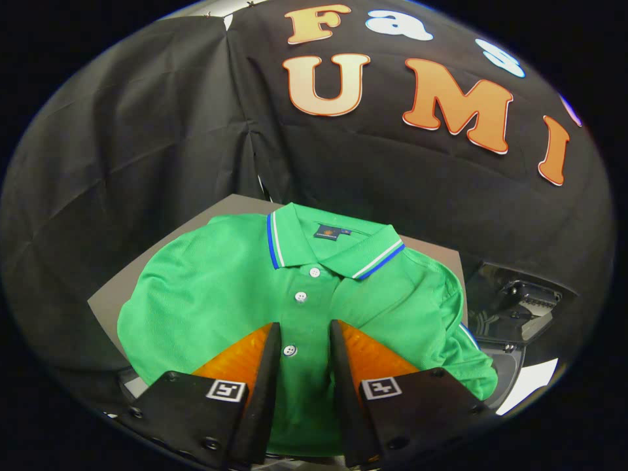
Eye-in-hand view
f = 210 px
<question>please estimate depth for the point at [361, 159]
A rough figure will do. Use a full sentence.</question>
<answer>The camera sees the point at [361, 159] at a depth of 686 mm.</answer>
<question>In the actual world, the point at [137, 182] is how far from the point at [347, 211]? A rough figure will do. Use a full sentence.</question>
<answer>Measured point to point, the point at [137, 182] and the point at [347, 211] are 772 mm apart.</answer>
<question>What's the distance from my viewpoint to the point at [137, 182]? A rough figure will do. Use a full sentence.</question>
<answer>The z-distance from the camera to the point at [137, 182] is 399 mm.</answer>
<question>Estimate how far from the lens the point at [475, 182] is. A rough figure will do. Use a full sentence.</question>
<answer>The camera is separated from the point at [475, 182] by 534 mm.</answer>
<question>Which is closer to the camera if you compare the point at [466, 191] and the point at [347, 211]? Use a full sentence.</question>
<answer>Of the two, the point at [466, 191] and the point at [347, 211], the one nearest the camera is the point at [466, 191].</answer>
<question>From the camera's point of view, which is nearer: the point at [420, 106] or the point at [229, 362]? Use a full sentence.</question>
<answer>In this photo, of the point at [420, 106] and the point at [229, 362], the one closer to the camera is the point at [229, 362].</answer>
